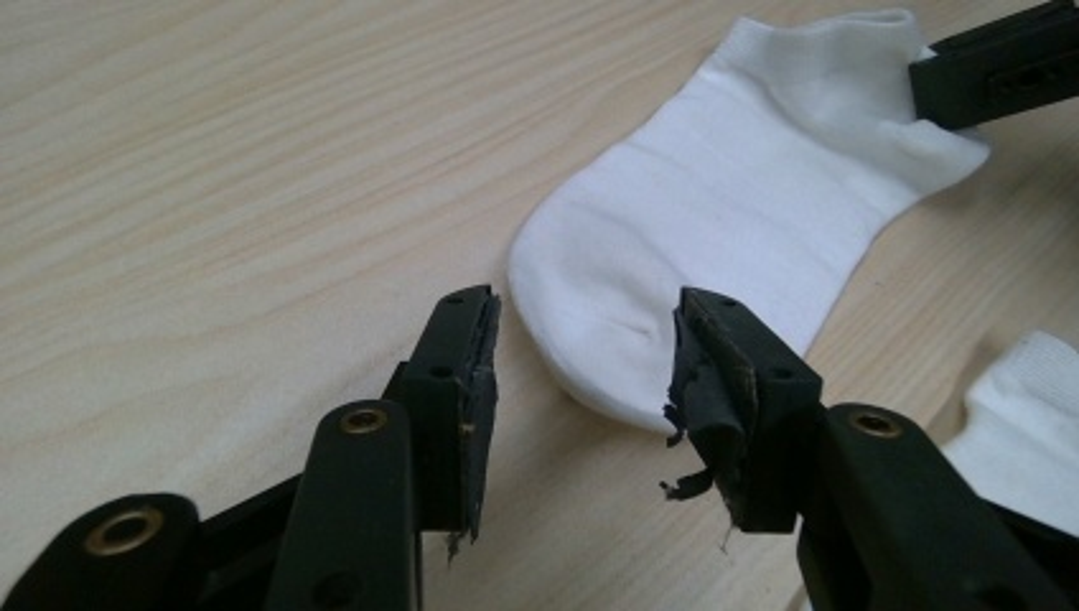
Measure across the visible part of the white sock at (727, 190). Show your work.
Actual span: about 8.2 cm
Endpoints: (657, 114), (830, 301)
Apparent span = sqrt((830 - 657)^2 + (301 - 114)^2) = 255 px
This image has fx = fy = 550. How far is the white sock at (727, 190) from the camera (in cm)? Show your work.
Depth = focal length * actual span / apparent span = 550 * 8.2 / 255 = 17.7 cm
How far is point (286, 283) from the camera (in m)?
0.141
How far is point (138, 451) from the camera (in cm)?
11.8
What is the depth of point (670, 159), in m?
0.176
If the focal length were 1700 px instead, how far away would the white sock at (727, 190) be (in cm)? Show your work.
Depth = focal length * actual span / apparent span = 1700 * 8.2 / 255 = 54.7 cm
